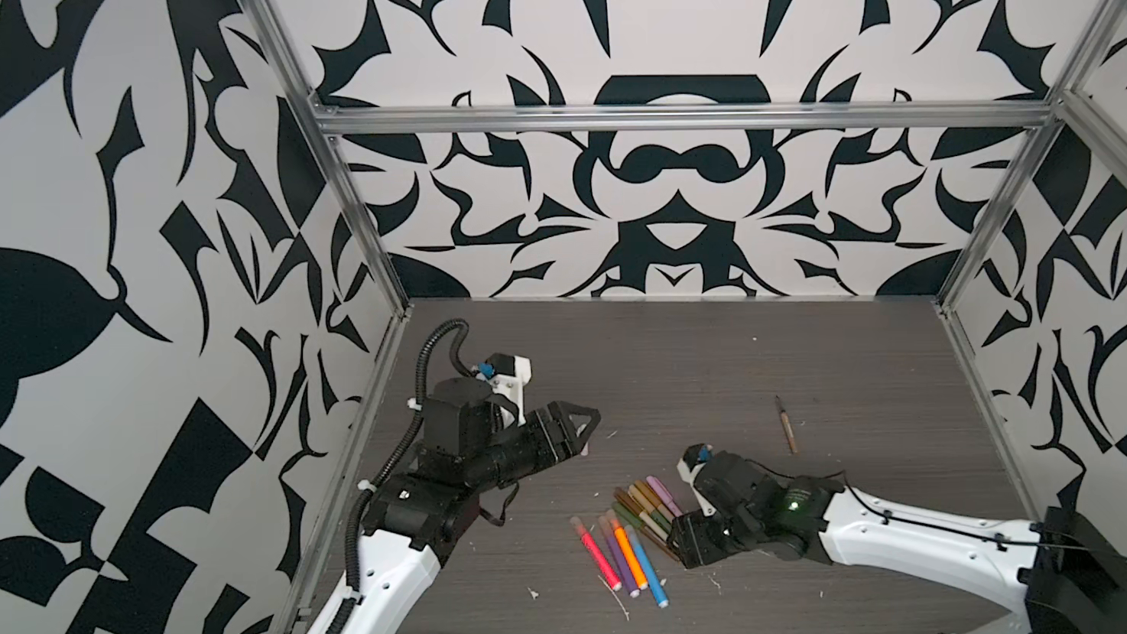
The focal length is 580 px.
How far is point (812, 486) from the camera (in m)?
0.61
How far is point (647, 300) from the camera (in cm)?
128.1
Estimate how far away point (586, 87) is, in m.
0.93
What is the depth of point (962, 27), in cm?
86.0
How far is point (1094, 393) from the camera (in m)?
0.87
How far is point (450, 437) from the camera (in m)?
0.55
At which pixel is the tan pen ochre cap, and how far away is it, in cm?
(787, 423), 103.0 cm
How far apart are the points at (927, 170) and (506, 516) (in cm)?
93.5
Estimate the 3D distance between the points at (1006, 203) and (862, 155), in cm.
28.7
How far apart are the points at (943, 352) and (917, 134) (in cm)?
44.1
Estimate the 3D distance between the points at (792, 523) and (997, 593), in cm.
18.1
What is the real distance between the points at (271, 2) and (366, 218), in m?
0.37
